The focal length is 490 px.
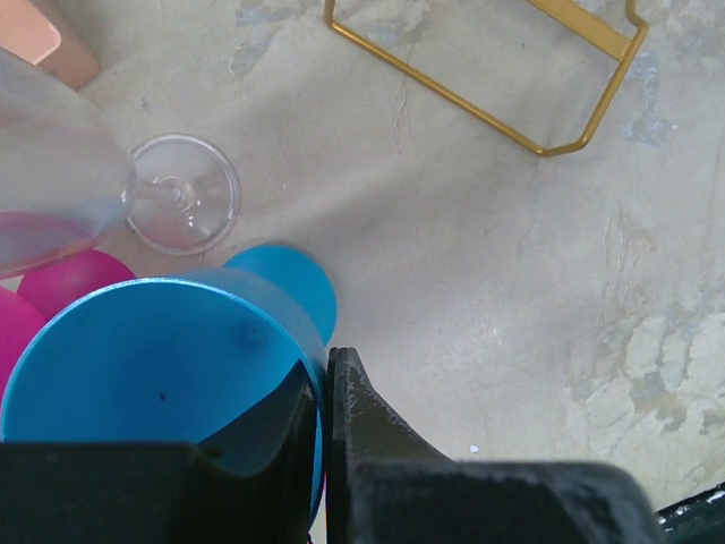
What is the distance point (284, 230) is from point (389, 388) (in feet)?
0.383

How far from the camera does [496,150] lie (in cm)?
29.5

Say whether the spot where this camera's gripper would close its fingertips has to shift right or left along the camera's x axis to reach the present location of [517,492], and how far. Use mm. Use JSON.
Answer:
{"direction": "right", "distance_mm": 19}

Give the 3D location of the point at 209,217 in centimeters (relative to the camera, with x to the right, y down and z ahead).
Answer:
(-9.0, -3.2, 28.4)

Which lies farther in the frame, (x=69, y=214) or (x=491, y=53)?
(x=491, y=53)

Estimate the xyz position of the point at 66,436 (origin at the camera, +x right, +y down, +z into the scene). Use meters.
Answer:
(-0.080, 0.044, 0.129)

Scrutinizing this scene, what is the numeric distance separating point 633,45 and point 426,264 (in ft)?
0.516

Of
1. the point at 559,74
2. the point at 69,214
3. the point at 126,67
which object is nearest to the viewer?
the point at 69,214

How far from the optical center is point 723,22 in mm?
299

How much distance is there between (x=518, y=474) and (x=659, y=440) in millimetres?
363

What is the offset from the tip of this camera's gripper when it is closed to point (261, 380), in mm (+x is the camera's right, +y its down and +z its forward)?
(-27, 12, 24)

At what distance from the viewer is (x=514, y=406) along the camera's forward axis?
12.34 inches

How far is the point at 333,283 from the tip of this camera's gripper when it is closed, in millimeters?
149

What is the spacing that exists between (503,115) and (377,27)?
0.090 meters

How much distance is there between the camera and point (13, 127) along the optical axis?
8.7 centimetres

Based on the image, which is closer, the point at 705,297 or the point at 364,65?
the point at 364,65

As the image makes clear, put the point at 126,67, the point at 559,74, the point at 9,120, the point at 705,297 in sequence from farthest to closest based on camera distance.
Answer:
the point at 705,297, the point at 559,74, the point at 126,67, the point at 9,120

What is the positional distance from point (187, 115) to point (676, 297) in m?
0.325

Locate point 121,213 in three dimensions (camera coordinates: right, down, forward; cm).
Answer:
(-7.7, -1.9, 15.4)

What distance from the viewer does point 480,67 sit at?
0.289 metres

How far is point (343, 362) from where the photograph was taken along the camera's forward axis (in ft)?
0.438

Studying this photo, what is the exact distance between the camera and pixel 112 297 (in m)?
0.129

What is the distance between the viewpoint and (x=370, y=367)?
0.302 m

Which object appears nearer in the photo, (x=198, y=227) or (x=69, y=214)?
(x=69, y=214)

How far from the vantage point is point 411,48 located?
0.932 feet

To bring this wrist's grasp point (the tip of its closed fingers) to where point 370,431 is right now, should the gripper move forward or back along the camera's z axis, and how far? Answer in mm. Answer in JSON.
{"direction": "back", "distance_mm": 62}

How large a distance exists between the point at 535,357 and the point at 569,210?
95 millimetres
